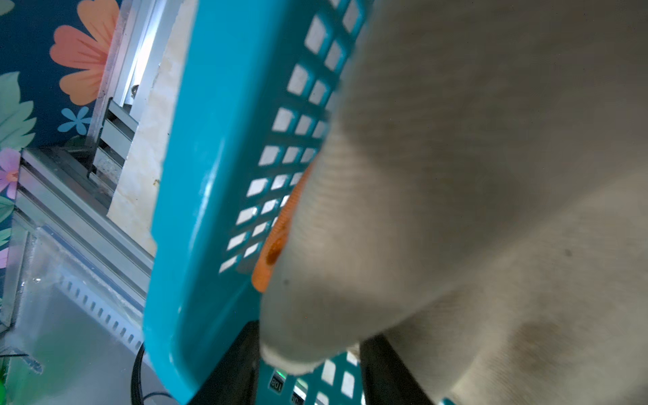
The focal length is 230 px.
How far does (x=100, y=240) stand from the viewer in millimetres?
226

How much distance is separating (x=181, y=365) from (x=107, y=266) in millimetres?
219

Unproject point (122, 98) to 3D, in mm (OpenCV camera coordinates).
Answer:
(-172, -88, 203)

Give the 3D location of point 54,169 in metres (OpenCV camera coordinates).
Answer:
(-0.253, -0.031, 0.220)

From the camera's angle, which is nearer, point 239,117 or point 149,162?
point 239,117

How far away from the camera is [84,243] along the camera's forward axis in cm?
23.3

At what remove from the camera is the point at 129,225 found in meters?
0.212

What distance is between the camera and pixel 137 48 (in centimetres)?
20.0

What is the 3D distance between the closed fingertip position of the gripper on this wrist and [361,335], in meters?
0.033

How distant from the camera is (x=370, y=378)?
78 mm

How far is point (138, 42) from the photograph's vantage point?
0.657ft

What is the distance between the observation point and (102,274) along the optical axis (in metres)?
0.241

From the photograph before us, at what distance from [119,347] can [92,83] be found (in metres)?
0.282

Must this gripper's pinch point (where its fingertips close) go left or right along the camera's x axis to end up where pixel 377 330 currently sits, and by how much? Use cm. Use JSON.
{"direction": "right", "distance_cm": 1.9}

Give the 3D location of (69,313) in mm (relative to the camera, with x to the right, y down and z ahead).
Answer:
(-307, 129, 283)

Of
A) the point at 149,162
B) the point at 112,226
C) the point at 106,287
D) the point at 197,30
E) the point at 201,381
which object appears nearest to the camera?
the point at 197,30

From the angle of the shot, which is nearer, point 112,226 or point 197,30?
point 197,30

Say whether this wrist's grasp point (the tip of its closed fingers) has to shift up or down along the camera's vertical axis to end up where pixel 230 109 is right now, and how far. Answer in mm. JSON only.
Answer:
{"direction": "up", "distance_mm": 70}

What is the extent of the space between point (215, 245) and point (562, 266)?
0.118 metres

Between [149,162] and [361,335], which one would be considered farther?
[149,162]

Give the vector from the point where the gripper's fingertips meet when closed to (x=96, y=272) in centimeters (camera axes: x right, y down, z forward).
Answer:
(-23.4, 1.9, 14.7)

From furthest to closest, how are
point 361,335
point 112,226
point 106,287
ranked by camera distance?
point 106,287 → point 112,226 → point 361,335

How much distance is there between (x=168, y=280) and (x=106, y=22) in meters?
0.258

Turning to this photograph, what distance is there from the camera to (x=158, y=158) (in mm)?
183

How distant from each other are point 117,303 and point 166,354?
0.243m

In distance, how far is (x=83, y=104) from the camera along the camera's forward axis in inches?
9.04

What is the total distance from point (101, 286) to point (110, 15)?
25.4cm
